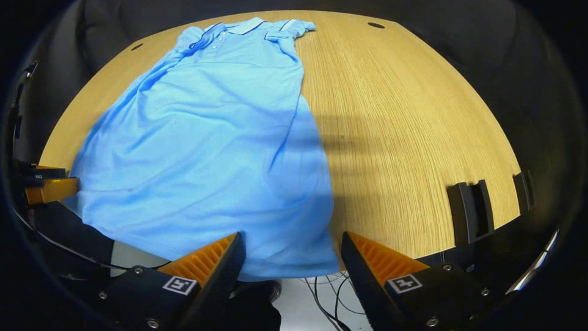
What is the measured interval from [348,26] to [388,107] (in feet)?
1.153

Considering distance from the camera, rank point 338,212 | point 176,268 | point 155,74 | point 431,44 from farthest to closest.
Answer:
1. point 431,44
2. point 155,74
3. point 338,212
4. point 176,268

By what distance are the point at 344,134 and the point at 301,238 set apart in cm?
11.7

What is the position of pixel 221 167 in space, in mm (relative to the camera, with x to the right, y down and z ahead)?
(-64, 2, 163)

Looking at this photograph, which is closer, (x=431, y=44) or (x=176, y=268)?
(x=176, y=268)

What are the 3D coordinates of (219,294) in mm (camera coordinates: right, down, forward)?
(-40, 81, 79)

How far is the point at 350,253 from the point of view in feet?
0.393

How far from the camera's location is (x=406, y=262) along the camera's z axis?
8.8 cm

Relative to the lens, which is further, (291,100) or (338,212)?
(291,100)

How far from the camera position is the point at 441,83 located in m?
0.238

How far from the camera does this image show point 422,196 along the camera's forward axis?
0.151 metres

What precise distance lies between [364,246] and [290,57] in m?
0.284

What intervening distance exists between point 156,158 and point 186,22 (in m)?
0.710

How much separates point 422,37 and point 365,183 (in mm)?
712

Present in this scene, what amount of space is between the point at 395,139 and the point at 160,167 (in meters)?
0.243

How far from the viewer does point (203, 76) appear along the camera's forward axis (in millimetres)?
235

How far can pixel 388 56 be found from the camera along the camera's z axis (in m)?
0.273

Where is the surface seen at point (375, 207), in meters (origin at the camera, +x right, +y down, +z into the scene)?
(0.068, 0.040, 0.149)

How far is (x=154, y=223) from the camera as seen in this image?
133 millimetres

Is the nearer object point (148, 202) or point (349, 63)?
point (148, 202)

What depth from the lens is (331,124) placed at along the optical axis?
0.190 metres

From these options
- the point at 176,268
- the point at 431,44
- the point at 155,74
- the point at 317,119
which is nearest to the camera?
the point at 176,268

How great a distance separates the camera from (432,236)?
0.132 metres
